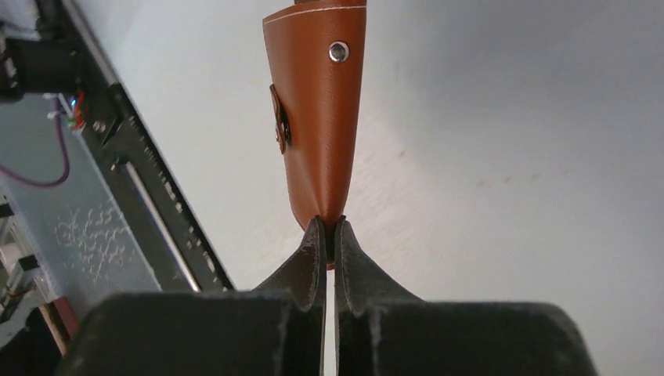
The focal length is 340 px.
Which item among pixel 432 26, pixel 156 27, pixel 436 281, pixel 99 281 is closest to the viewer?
pixel 432 26

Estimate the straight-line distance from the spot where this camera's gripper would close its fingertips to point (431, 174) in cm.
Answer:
11.4

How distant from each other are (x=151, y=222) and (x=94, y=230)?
0.548ft

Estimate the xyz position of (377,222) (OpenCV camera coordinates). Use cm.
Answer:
(3.3, 2.7, 26.7)

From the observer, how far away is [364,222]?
10.72 inches

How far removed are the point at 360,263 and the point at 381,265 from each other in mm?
186

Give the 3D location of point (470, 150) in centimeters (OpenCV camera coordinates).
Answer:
(8.8, -2.5, 22.0)

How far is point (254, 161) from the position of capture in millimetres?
319

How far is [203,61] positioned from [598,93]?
12.36 inches

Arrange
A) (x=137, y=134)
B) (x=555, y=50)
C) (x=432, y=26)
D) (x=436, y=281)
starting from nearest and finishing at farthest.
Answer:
1. (x=555, y=50)
2. (x=432, y=26)
3. (x=436, y=281)
4. (x=137, y=134)

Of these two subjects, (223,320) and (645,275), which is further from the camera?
(645,275)

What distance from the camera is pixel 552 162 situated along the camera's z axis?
0.198 metres

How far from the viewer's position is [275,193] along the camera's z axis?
31.5cm

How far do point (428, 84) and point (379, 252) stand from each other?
5.20 inches

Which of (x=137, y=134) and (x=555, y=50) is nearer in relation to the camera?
(x=555, y=50)

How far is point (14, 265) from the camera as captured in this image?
27.36 inches

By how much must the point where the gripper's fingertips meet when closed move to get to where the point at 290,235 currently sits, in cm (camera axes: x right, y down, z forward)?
(-4.0, 2.7, 16.7)

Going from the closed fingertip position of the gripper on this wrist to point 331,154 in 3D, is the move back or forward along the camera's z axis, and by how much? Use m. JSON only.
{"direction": "back", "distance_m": 0.025}

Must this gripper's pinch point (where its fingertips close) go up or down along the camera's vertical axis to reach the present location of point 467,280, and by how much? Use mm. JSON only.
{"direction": "down", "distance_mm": 48}

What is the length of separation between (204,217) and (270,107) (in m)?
0.159

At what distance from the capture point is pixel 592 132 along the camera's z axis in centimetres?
18.5

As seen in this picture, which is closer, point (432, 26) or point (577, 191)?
point (577, 191)

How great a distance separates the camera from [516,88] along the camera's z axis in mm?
199

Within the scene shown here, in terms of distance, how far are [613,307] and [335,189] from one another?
0.192m

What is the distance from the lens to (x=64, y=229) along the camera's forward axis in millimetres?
573

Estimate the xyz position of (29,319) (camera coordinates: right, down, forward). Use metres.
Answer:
(-0.768, 0.329, 0.841)

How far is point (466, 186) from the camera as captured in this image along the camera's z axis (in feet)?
0.740
